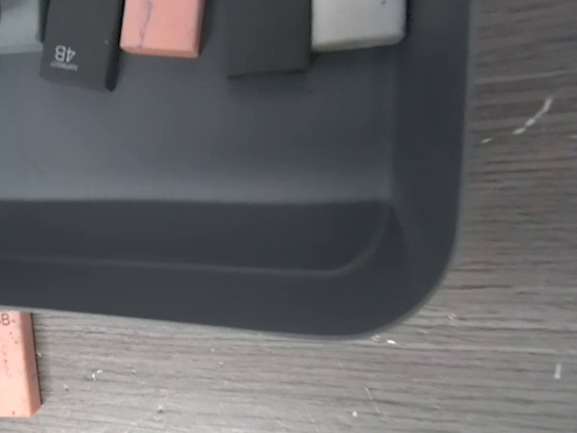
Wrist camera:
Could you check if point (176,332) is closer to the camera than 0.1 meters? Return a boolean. False
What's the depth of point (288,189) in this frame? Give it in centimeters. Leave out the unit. 17.0
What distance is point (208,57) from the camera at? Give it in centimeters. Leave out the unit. 16.8
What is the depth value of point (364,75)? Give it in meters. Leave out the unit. 0.168
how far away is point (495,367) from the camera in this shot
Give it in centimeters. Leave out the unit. 17.2
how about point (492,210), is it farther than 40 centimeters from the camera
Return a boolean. False
